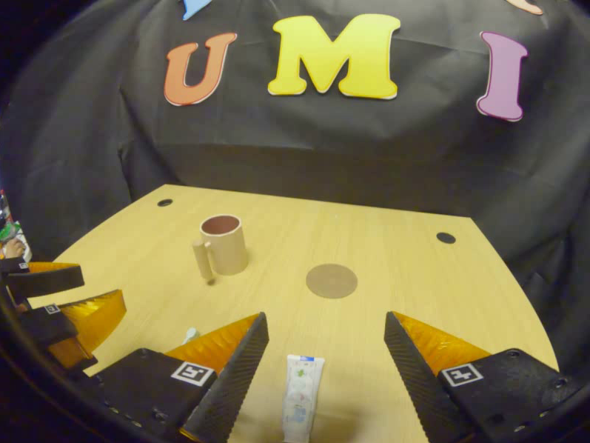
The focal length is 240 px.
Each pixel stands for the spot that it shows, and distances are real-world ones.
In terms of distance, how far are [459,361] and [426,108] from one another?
612 millimetres

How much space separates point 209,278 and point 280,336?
161 mm

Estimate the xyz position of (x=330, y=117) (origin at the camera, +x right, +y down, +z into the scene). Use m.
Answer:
(0.086, -0.311, 0.569)

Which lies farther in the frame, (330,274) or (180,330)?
(330,274)

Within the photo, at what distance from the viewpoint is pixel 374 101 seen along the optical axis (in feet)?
1.673

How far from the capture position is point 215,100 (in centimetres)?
64.6

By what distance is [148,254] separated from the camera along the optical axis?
0.452 meters

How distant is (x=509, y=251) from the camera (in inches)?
21.62

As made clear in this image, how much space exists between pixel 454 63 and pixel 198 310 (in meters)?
0.821

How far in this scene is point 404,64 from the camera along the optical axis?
1.407 ft

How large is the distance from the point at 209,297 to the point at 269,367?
0.547ft

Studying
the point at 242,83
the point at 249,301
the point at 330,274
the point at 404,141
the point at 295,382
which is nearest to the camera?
the point at 295,382

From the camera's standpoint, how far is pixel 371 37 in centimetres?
41.7

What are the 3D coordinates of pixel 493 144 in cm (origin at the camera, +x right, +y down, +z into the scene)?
(51.6, -23.4, 43.5)

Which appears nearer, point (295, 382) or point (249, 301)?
point (295, 382)

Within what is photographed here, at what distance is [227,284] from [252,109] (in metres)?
0.547

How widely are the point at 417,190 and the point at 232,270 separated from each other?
52.4 cm

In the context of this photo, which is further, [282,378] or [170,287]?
[170,287]

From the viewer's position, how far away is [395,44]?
0.407 meters

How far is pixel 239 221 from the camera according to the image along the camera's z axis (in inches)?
15.93

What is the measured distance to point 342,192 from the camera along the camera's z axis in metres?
0.663

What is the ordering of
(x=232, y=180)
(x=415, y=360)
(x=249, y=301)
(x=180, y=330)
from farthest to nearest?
(x=232, y=180) → (x=249, y=301) → (x=180, y=330) → (x=415, y=360)

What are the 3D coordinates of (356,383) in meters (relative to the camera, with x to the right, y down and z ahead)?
(0.065, 0.227, 0.222)
